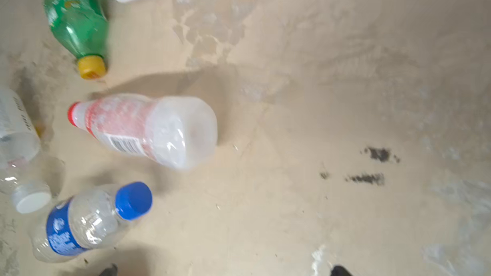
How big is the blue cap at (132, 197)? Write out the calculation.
Actual span ≈ 2.8 cm
Edges: (128, 184), (139, 216)
Span in pixels = √((139 − 128)² + (216 − 184)²) = 34 px
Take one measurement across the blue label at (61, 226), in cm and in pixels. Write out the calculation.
Actual span ≈ 4.8 cm
Edges: (55, 206), (70, 255)
Span in pixels = √((70 − 55)² + (255 − 206)²) = 51 px
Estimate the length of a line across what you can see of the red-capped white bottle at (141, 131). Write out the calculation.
Actual span ≈ 4.7 cm
Edges: (141, 155), (143, 96)
Span in pixels = √((143 − 141)² + (155 − 96)²) = 59 px
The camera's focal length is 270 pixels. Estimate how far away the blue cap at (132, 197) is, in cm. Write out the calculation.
Distance from the camera = focal length × actual span / span in pixels = 270 × 2.8 / 34 = 22.2 cm
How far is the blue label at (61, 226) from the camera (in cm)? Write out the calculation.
Distance from the camera = focal length × actual span / span in pixels = 270 × 4.8 / 51 = 25.4 cm
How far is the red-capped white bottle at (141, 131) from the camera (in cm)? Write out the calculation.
Distance from the camera = focal length × actual span / span in pixels = 270 × 4.7 / 59 = 21.5 cm
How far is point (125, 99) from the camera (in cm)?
23.9
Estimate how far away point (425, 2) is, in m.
0.182
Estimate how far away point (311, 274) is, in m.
0.201
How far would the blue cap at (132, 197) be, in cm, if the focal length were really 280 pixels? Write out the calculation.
Distance from the camera = focal length × actual span / span in pixels = 280 × 2.8 / 34 = 23.1 cm
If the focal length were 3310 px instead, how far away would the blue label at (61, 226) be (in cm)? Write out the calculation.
Distance from the camera = focal length × actual span / span in pixels = 3310 × 4.8 / 51 = 311.5 cm
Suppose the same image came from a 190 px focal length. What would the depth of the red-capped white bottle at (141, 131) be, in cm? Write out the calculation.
Distance from the camera = focal length × actual span / span in pixels = 190 × 4.7 / 59 = 15.1 cm
